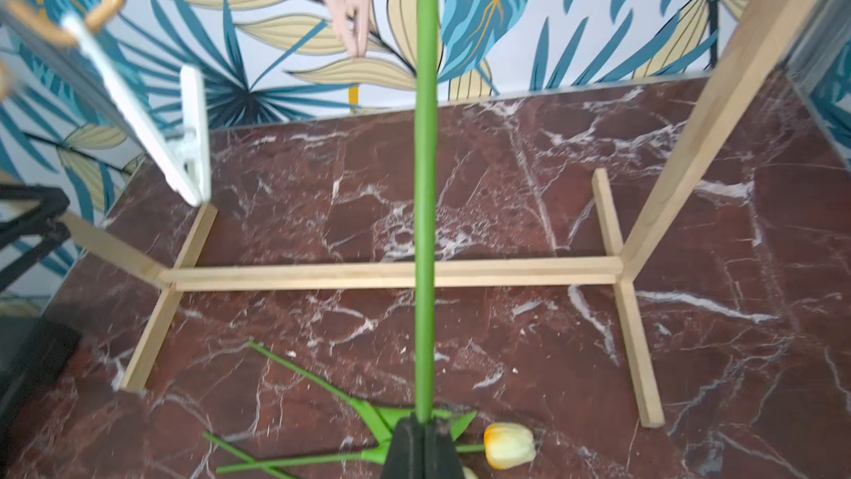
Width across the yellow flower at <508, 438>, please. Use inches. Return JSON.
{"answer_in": 1.7}
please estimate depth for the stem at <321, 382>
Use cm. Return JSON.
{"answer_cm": 40.5}
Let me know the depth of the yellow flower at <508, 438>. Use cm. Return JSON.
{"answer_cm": 30.8}
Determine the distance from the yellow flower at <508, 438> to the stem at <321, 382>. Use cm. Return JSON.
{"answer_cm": 21.4}
